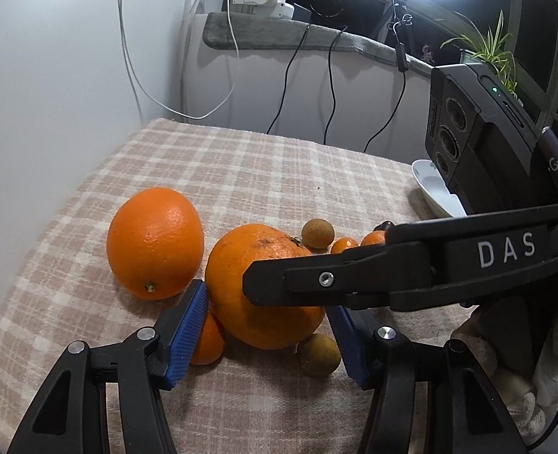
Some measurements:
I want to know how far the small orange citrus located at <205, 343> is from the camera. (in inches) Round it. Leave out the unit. 4
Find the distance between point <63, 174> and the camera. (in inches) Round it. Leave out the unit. 7
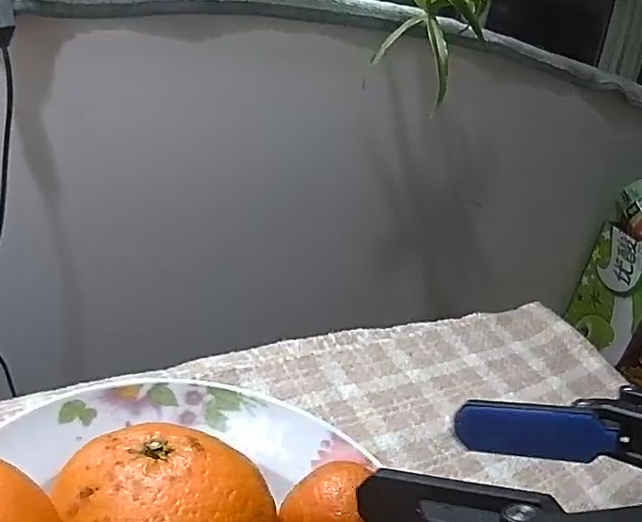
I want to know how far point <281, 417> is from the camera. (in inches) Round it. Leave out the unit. 9
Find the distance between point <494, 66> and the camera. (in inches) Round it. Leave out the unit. 21
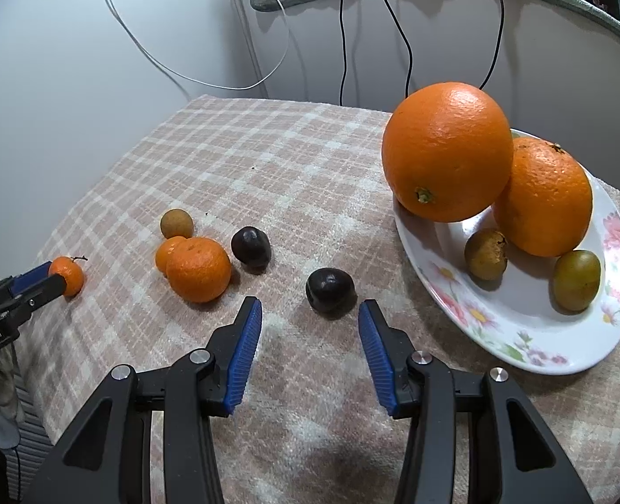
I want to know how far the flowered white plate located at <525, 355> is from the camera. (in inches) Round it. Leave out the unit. 3
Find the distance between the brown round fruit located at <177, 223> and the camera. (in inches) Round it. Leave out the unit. 7
